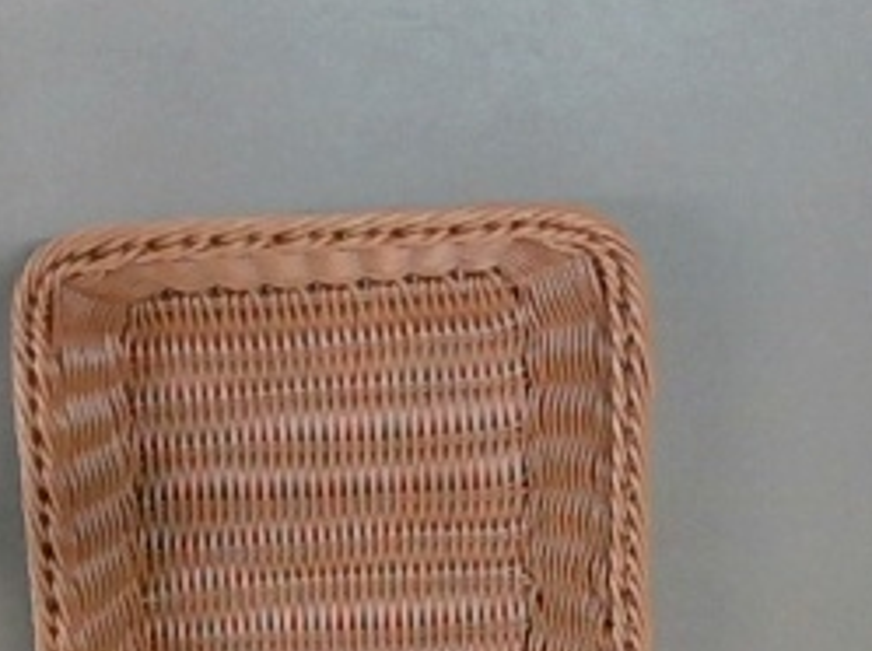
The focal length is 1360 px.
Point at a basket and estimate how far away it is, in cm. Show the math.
Location: (330, 449)
Endpoints: (41, 636), (642, 608)
Apparent span = √((642 - 41)² + (636 - 608)²) = 602 px
True span ≈ 23.7 cm
Depth = focal length × true span / apparent span = 1360 × 23.7 / 602 = 53.5 cm
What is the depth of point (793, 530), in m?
0.598
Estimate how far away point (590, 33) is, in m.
0.566
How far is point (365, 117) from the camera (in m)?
0.568
